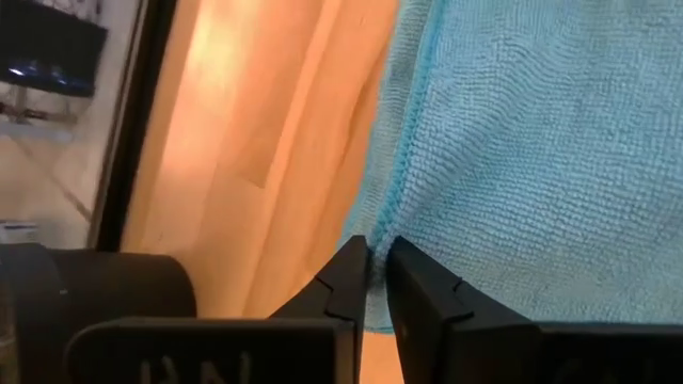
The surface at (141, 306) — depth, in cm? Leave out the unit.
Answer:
20.9
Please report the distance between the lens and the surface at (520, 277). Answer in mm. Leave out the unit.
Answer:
112
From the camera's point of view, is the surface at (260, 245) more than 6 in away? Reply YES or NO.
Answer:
YES
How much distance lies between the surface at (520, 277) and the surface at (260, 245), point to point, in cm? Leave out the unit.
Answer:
14.1
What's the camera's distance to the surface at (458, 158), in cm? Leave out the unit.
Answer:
11.0
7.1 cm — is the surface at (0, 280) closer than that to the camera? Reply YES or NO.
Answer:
NO
